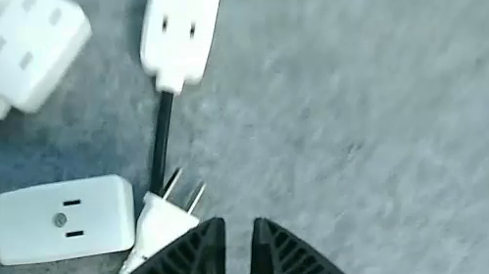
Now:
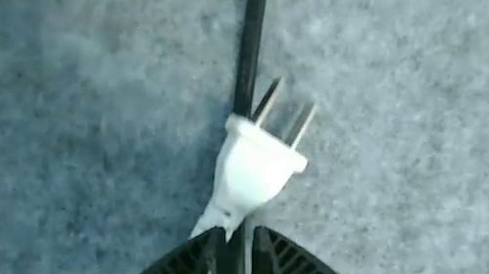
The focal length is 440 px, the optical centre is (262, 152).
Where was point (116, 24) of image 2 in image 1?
[73, 106]
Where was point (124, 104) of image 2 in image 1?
[78, 157]
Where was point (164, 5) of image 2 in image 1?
[106, 93]
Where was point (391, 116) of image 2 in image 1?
[259, 161]
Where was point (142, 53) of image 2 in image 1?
[91, 123]
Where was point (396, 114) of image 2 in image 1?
[262, 159]
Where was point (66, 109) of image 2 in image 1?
[37, 161]
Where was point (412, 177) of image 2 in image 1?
[275, 201]
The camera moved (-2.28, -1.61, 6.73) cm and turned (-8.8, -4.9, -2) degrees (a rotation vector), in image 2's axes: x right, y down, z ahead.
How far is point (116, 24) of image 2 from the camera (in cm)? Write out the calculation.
In image 1: (73, 106)
Lens distortion: small
With the camera's turn undone = (73, 106) rotated by (8.8, 4.9, 2) degrees = (114, 33)
Disparity in y = 33 - 24 = 9 px, too small to triangulate
Depth ≈ 12.7 cm
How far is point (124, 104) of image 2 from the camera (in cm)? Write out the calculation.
In image 1: (78, 157)
Lens distortion: small
With the camera's turn undone = (78, 157) rotated by (8.8, 4.9, 2) degrees = (120, 84)
Disparity in y = 84 - 104 = -20 px
Pixels from centre = 84 - 152 = -68 px
Depth = (focal length · move down - pixels from centre · move ahead) / disparity = (440 · (-1.61) - (-68) · 6.73) / (-20) = (-708.4 - (-457.64)) / (-20) = -250.76 / (-20) = 12.5 cm
